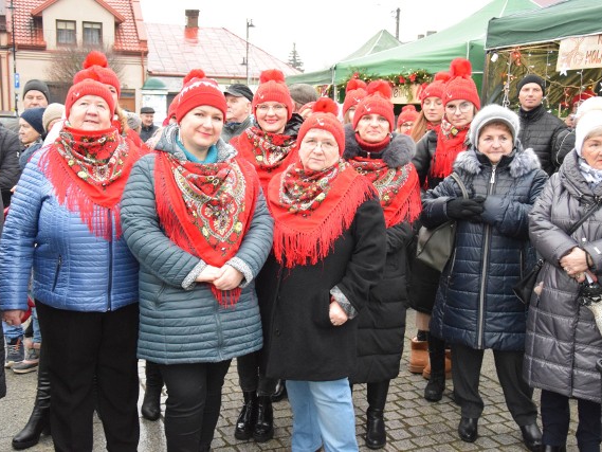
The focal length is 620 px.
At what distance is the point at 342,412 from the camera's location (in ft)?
10.3

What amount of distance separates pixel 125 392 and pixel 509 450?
7.67 ft

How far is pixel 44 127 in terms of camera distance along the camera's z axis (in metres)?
4.92

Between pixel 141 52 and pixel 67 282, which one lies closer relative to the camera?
pixel 67 282

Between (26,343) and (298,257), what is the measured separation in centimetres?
340

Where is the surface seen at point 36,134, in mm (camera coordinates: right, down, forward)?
(-2320, -798, 5435)

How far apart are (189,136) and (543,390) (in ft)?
8.01

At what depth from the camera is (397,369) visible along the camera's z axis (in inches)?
151

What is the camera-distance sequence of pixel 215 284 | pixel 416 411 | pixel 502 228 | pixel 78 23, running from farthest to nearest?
pixel 78 23, pixel 416 411, pixel 502 228, pixel 215 284

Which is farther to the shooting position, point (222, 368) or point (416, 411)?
point (416, 411)

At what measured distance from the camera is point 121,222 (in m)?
2.97

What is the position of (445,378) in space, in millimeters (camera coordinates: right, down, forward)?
(1170, 1230, 5029)

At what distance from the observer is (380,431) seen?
12.8 ft

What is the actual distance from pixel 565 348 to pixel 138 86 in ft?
117

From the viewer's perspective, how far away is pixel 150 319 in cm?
294

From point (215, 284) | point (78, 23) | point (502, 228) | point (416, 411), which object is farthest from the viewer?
point (78, 23)

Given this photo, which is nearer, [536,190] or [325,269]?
[325,269]

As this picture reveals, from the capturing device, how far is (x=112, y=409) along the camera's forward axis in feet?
11.0

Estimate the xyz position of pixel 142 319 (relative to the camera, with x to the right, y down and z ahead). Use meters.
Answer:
(-0.76, 0.45, 2.99)

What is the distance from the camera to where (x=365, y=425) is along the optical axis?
164 inches

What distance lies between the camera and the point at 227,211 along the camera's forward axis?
3.04 meters

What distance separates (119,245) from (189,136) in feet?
2.20

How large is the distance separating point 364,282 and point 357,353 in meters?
0.55
